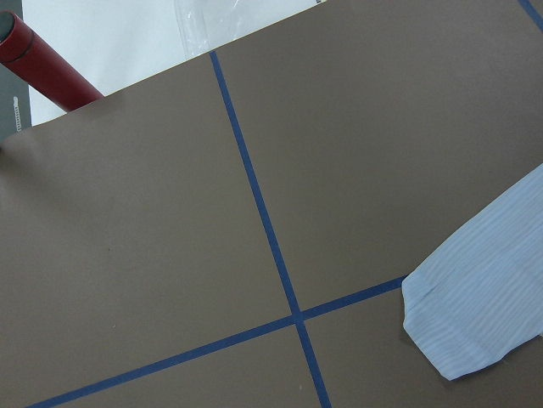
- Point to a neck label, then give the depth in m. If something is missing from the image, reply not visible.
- not visible
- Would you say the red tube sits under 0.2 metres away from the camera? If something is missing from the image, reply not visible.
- Nope.
